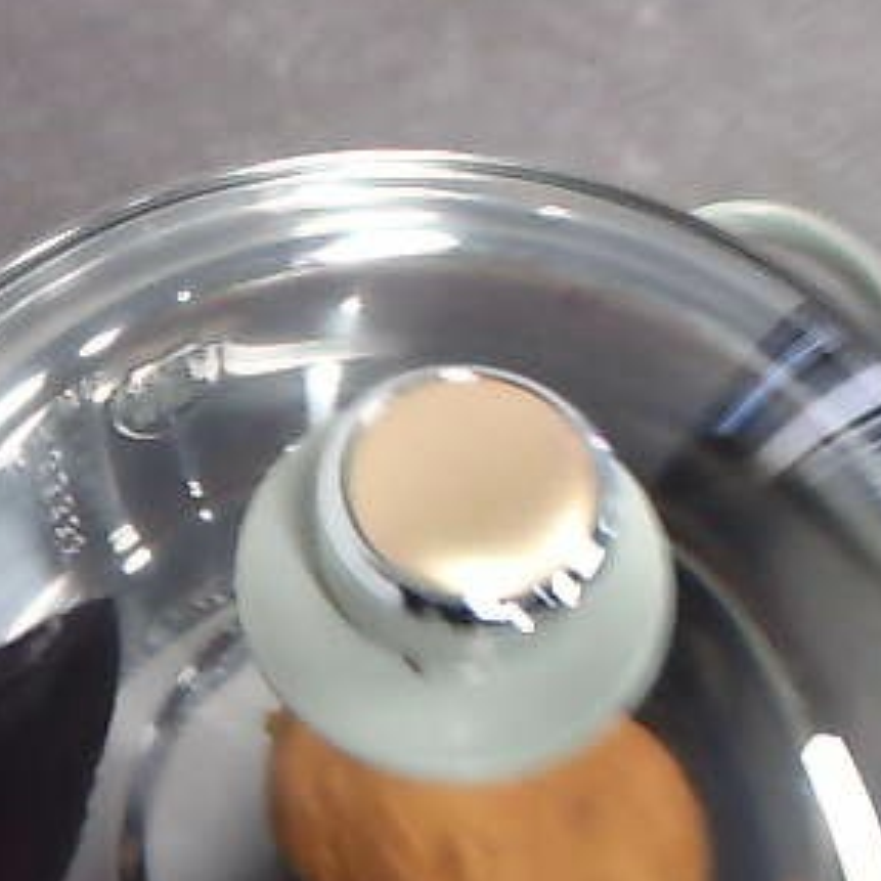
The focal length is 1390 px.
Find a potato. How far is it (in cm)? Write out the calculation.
Position in the image: (495, 861)
Edges: (283, 852), (710, 864)
Apparent size = √((710 - 283)² + (864 - 852)²) = 427 px
True size ≈ 8.8 cm
Distance = focal length × true size / apparent size = 1390 × 8.8 / 427 = 28.6 cm
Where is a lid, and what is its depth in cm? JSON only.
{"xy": [50, 446], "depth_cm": 28.4}
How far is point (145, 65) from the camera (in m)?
0.522
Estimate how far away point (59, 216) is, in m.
0.474
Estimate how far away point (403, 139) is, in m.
0.517
